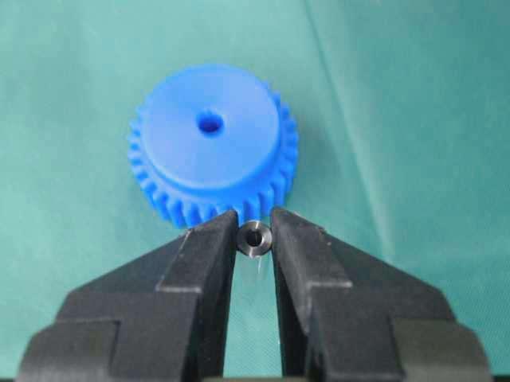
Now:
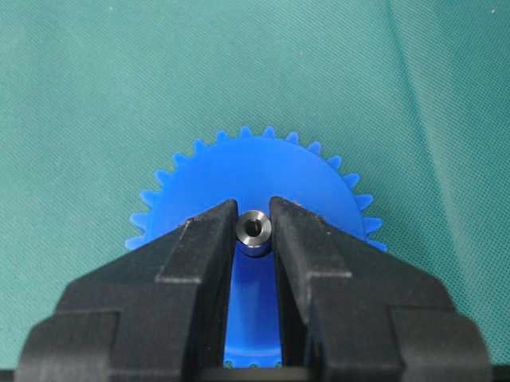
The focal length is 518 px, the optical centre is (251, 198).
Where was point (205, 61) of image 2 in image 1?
out of view
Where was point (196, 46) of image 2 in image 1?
out of view
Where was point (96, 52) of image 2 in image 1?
out of view
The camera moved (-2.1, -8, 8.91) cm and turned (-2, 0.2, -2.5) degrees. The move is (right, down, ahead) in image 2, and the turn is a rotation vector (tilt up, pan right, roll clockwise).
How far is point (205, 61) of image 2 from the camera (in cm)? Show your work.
Match in image 1: out of view, so can't triangulate
Depth by eye ≈ 22.4 cm
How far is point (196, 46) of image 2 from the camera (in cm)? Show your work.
Match in image 1: out of view, so can't triangulate
Depth by eye ≈ 22.6 cm
